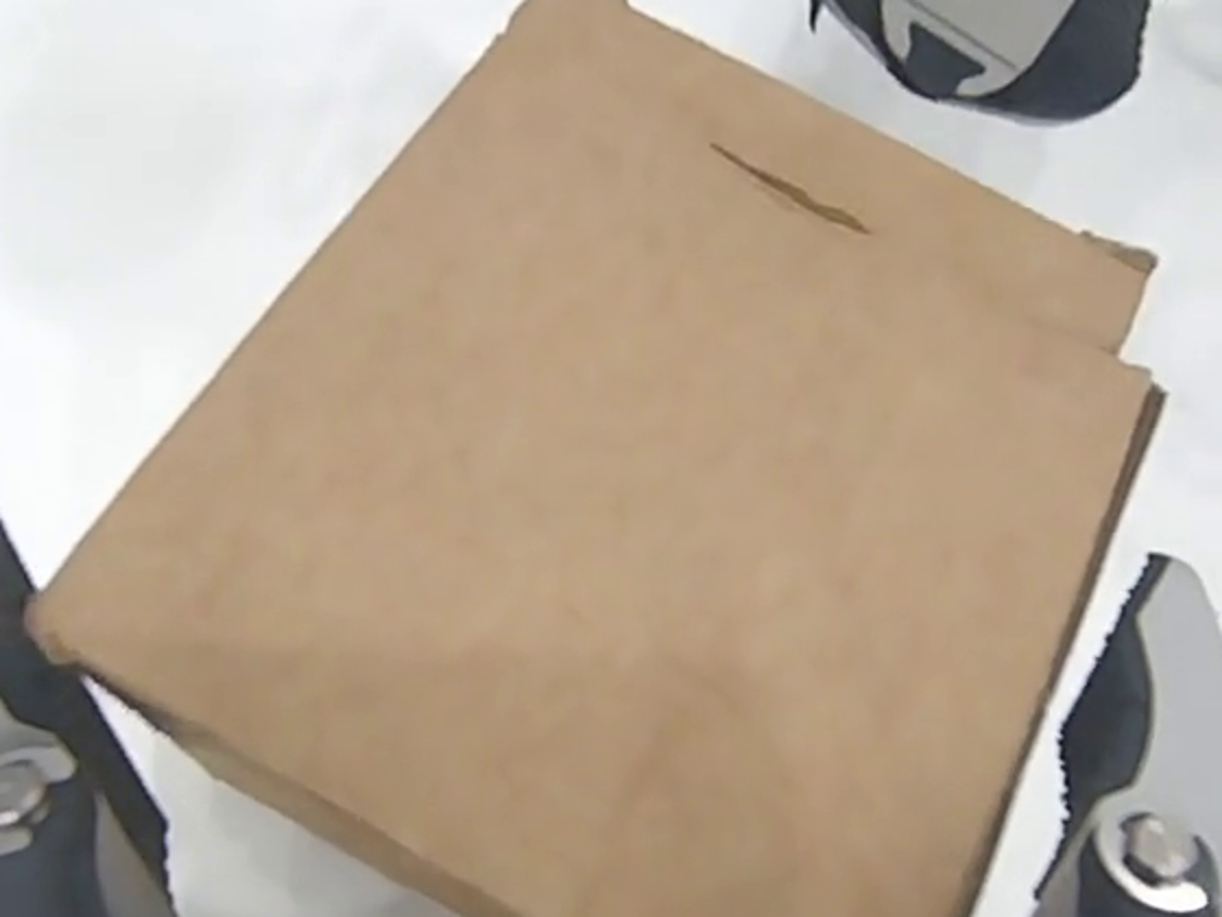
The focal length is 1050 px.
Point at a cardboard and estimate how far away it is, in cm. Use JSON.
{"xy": [631, 549], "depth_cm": 9.6}
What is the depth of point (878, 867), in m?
0.09
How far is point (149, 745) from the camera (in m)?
0.16
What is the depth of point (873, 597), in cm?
9.8
